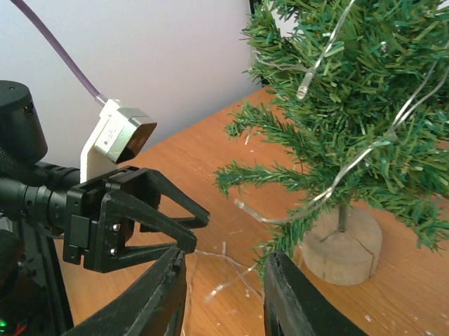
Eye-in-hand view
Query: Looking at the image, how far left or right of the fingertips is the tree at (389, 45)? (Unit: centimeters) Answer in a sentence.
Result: To line the gripper up with the tree at (389, 45), it needs to move 9.0cm to the right.
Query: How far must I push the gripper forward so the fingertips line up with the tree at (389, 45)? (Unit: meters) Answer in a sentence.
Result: The forward offset of the tree at (389, 45) from the gripper's fingertips along the tool axis is 0.099m.
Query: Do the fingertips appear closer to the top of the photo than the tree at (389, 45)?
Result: No.
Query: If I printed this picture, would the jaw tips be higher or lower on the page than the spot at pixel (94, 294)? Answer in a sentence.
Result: The jaw tips are higher in the picture.
